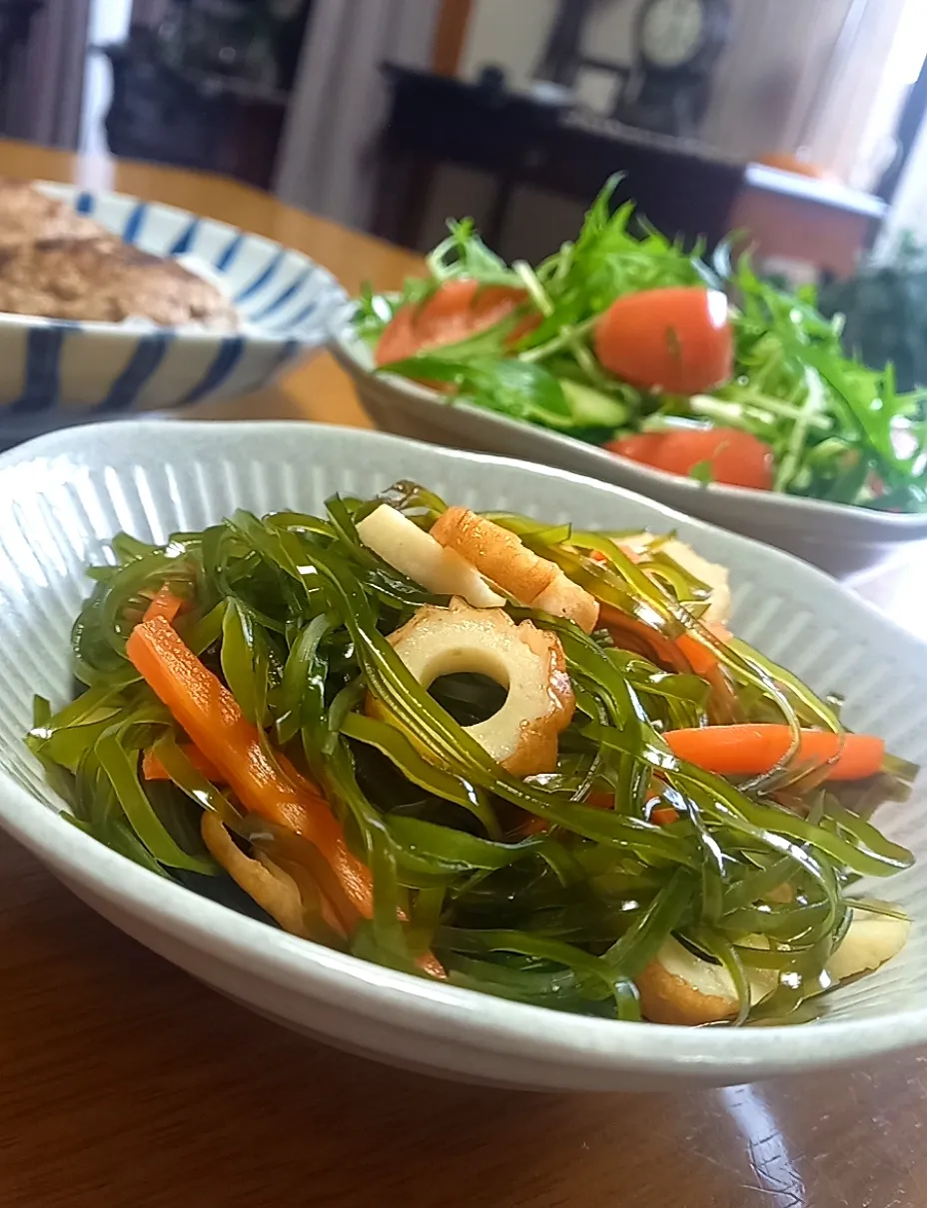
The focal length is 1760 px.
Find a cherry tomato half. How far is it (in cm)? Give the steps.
Location: (703, 450)
Edges: (606, 444), (773, 464)
Size in pixels = √((773 − 606)² + (464 − 444)²) = 168 px
Physical size ≈ 3.7 cm
Depth = focal length × physical size / size in pixels = 1760 × 3.7 / 168 = 38.8 cm
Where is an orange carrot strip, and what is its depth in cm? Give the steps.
Location: (245, 753)
Edges: (133, 630), (373, 914)
Size in pixels = √((373 − 133)² + (914 − 630)²) = 372 px
Physical size ≈ 4.6 cm
Depth = focal length × physical size / size in pixels = 1760 × 4.6 / 372 = 21.8 cm
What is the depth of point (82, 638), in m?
0.24
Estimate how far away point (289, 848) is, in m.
0.21
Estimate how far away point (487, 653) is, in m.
0.22
